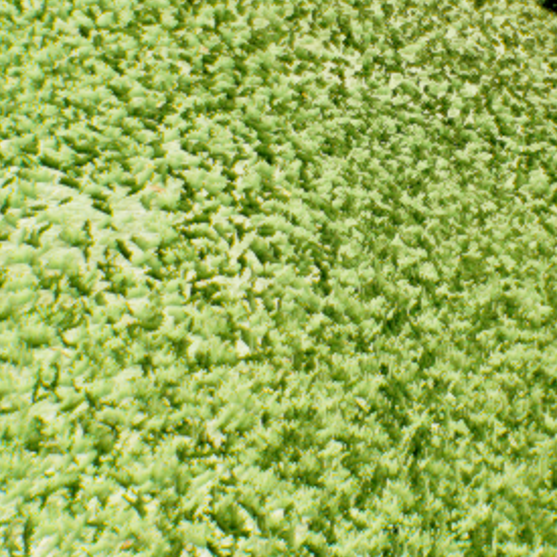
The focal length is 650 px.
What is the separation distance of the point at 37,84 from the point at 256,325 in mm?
1890

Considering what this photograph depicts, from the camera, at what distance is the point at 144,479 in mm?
2534

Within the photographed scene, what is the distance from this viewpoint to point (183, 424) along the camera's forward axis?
106 inches

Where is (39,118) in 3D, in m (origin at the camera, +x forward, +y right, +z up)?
(3.60, -1.23, 0.87)

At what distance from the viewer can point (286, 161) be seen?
4169 millimetres

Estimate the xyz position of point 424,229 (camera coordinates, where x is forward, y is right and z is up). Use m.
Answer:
(4.03, 0.92, 0.31)

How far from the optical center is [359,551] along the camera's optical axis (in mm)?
2607

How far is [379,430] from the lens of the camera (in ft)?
9.59

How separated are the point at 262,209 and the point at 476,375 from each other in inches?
56.7

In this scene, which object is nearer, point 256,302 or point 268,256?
point 256,302

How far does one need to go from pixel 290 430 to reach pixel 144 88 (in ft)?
7.70

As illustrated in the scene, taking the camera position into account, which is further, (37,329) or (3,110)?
(3,110)

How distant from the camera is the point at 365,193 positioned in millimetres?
4048

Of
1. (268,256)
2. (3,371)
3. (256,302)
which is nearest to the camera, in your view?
(3,371)

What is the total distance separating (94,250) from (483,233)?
2368mm

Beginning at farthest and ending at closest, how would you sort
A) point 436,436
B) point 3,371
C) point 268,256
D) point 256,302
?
point 268,256 → point 256,302 → point 436,436 → point 3,371

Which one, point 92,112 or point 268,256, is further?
point 92,112

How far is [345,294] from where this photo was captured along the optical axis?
3.34 m

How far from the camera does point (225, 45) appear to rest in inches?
190

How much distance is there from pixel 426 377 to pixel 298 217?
3.74ft

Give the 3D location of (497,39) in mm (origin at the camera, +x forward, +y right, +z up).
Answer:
(7302, 2677, 2918)

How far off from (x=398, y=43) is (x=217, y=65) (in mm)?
2308

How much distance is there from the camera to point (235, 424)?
2.79 m
